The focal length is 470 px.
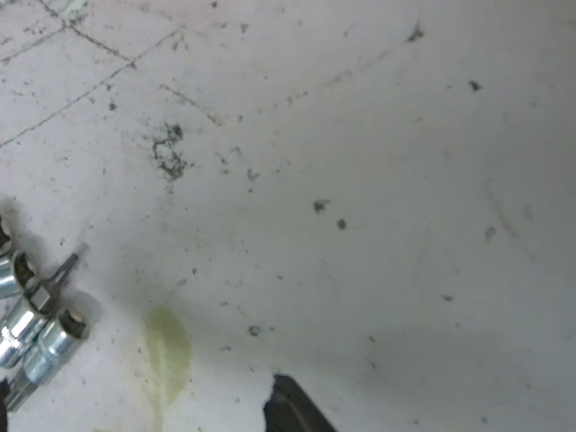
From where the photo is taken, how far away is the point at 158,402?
0.131m

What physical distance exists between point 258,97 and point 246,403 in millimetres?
74

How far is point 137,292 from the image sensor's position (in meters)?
0.124

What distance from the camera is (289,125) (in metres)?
0.119

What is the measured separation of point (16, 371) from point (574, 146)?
14.7 cm

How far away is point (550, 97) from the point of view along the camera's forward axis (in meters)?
0.124

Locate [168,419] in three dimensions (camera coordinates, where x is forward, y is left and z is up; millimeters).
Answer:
(133, 33, -51)

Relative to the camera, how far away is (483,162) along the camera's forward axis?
12.6 centimetres

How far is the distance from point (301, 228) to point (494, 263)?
4.2 centimetres

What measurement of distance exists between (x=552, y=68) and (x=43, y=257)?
0.421 feet

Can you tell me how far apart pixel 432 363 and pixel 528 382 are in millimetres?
20

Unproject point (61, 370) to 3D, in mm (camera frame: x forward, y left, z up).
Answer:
(127, 63, -42)

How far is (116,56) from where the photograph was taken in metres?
0.110

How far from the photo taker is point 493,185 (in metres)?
0.127

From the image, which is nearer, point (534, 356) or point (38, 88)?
point (38, 88)

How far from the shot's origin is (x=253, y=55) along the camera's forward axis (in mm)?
115

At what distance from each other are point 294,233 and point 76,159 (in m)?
0.059

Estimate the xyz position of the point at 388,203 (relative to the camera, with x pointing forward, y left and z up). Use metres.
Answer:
(0.126, -0.022, 0.004)

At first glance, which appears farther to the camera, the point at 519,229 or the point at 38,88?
the point at 519,229

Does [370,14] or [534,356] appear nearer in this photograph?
[370,14]

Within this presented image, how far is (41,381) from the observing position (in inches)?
4.69
